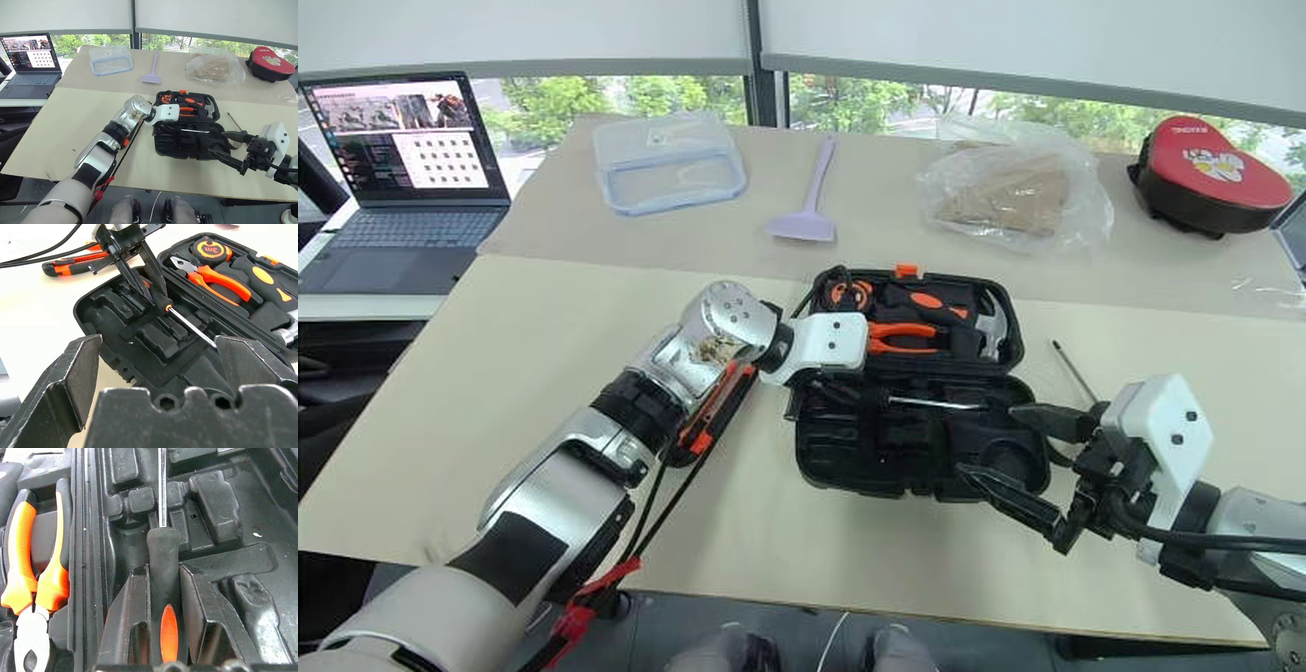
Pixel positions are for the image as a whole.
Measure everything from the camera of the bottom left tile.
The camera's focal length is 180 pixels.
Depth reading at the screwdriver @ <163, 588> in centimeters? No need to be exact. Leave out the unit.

9

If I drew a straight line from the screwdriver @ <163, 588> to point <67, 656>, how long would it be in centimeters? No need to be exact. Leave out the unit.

6

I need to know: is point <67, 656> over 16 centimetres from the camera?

no

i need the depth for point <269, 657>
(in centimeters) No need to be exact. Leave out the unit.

8

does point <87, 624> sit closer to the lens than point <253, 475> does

yes

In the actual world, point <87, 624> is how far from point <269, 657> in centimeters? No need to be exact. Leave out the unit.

9

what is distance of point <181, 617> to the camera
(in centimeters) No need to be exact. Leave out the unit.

9

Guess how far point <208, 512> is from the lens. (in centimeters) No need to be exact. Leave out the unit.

11

